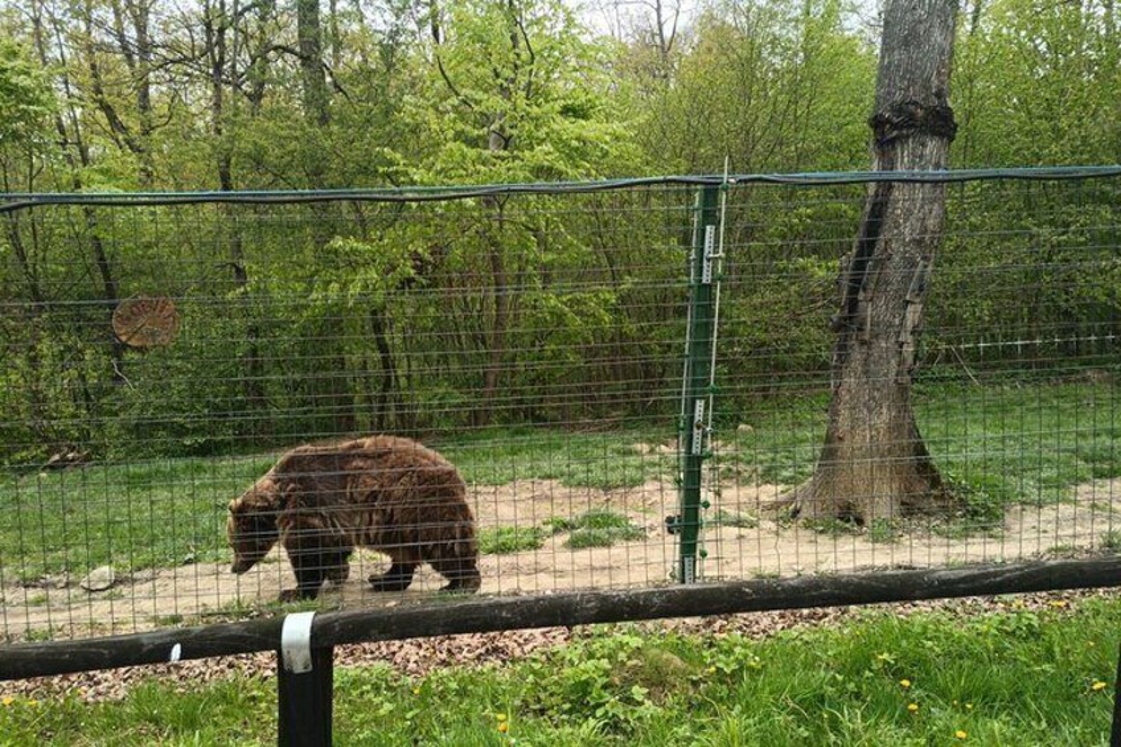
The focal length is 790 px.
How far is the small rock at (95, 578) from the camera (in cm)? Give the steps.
Edge pixels: (82, 588), (116, 570)
Real size ≈ 28.6 cm
Apparent size = √((116 - 82)² + (588 - 570)²) = 38 px
Depth = focal length × real size / apparent size = 790 × 28.6 / 38 = 594.6 cm
